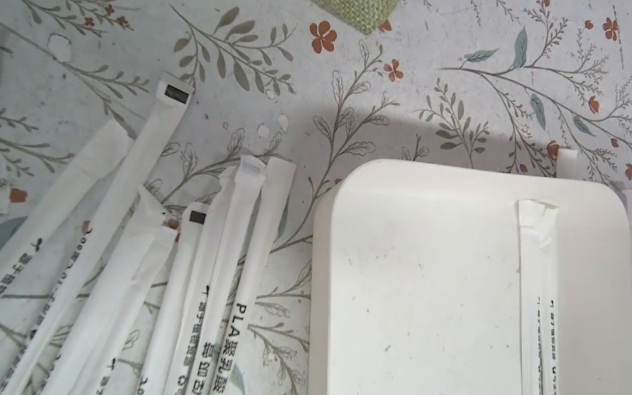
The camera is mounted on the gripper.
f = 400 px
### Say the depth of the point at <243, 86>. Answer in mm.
~194 mm

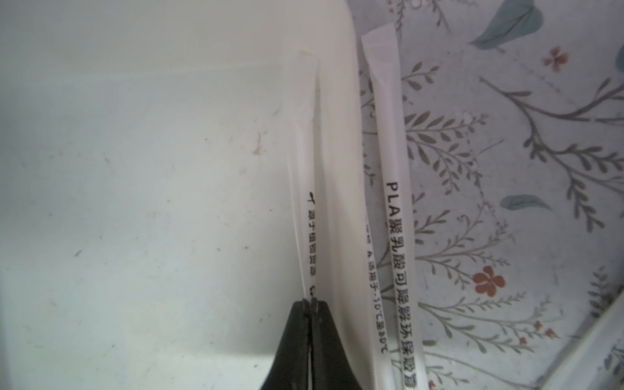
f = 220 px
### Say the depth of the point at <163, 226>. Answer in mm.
~99 mm

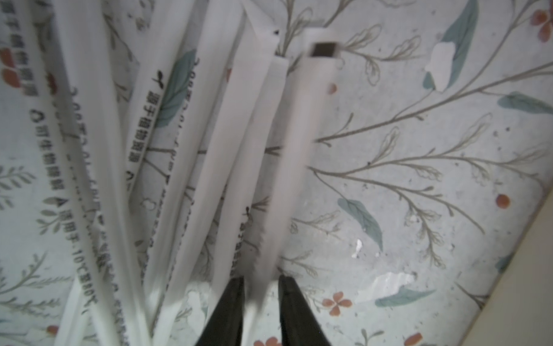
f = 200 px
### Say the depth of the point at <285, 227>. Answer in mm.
~92 mm

